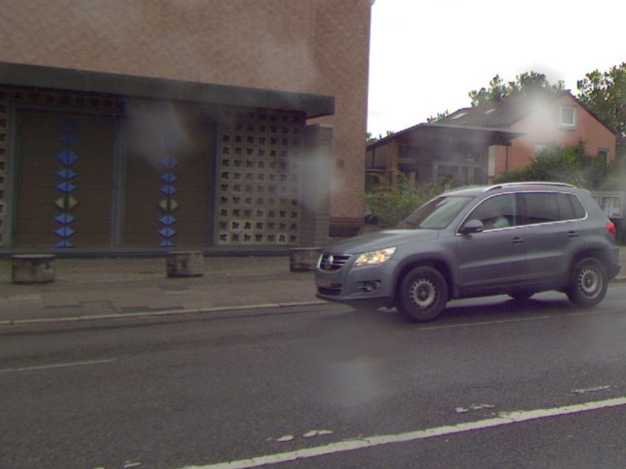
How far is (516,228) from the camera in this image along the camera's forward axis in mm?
9981

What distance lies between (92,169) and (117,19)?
545cm

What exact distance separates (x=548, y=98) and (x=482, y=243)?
144ft

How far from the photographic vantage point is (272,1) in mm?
24682

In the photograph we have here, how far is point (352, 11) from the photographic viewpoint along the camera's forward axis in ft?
93.0

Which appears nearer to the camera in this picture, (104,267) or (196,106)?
(104,267)

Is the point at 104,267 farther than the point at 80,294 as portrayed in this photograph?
Yes

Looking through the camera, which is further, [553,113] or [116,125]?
[553,113]

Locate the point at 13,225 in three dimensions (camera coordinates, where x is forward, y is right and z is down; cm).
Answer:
(1938, -644, -25)

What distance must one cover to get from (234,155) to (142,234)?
2837 millimetres

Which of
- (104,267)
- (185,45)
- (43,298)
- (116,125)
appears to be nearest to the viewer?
(43,298)

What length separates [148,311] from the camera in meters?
10.8

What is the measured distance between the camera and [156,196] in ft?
66.7

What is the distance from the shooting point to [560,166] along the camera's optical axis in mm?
28084

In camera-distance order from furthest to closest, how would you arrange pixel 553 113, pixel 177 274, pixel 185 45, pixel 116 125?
pixel 553 113 → pixel 185 45 → pixel 116 125 → pixel 177 274

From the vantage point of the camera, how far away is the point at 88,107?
19634 mm

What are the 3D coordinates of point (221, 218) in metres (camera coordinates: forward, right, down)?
(20.77, -2.19, -0.40)

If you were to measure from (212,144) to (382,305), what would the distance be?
11.3 meters

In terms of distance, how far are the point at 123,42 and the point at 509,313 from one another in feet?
54.9

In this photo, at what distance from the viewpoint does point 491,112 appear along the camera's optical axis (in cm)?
5317

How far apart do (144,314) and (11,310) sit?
1.65 meters

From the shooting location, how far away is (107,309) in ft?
36.1

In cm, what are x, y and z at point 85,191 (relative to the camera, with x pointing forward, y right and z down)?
(1977, -511, -100)
